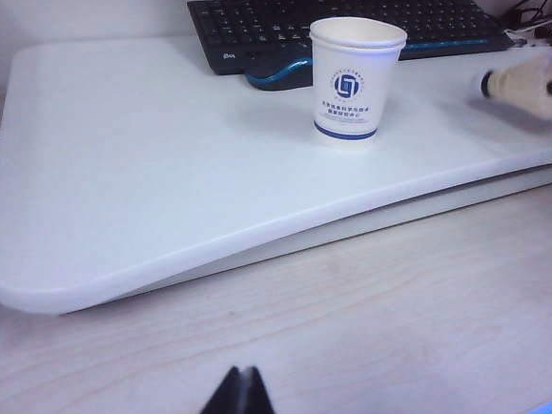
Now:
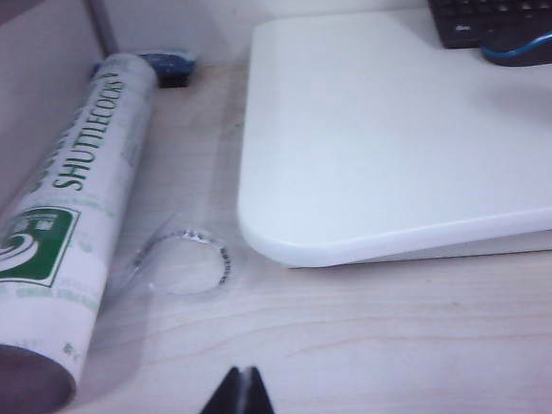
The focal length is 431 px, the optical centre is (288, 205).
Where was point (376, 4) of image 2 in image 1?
[149, 30]
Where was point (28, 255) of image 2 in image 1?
out of view
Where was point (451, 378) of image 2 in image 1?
hidden
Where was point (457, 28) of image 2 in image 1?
[223, 56]
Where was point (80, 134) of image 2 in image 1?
out of view
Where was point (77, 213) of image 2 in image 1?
out of view
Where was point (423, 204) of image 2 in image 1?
[187, 226]
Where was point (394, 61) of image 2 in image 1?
[166, 87]
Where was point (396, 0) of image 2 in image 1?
[169, 27]
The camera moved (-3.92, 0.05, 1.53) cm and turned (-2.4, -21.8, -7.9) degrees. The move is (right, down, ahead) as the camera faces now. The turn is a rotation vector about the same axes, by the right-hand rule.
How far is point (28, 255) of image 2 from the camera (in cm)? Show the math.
Match in image 1: out of view, so can't triangulate
Estimated depth ≈ 23.1 cm
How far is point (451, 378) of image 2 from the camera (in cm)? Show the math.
Match in image 1: hidden, so can't triangulate
Estimated depth ≈ 22.8 cm
